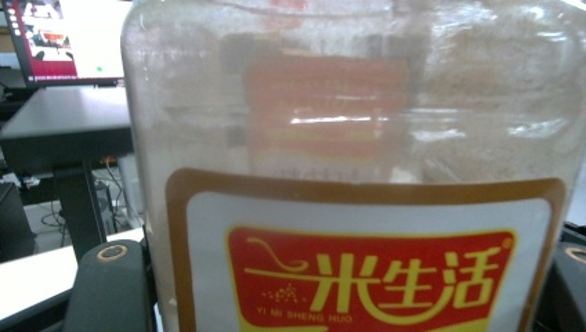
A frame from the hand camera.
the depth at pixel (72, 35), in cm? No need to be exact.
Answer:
120 cm
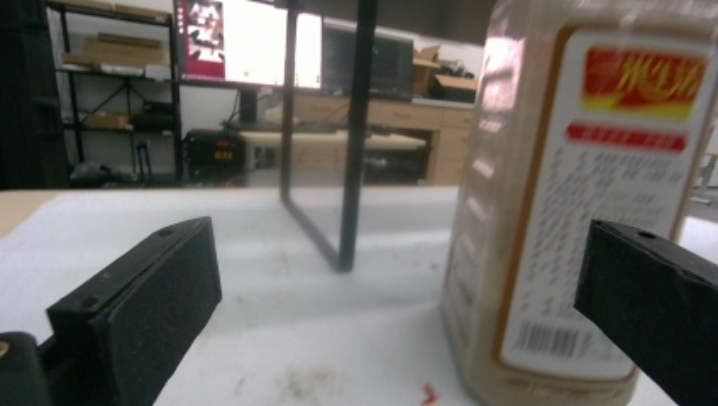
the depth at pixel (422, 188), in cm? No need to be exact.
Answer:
55 cm
